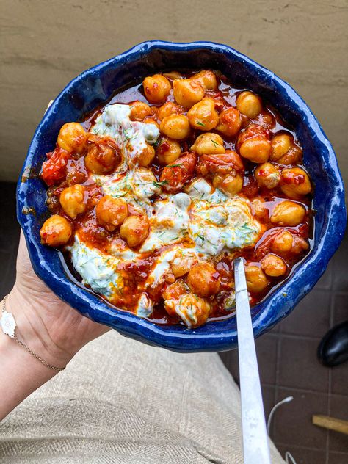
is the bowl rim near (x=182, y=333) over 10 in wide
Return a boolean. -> False
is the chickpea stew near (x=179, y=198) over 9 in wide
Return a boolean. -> False
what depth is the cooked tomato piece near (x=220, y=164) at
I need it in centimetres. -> Roughly 34.0 cm
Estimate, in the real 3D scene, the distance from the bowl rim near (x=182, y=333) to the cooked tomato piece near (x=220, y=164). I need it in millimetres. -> Roughly 81 mm
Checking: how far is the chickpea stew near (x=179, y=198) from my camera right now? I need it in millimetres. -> Roughly 341 mm
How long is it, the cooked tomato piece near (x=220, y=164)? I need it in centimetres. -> Roughly 2.2 cm
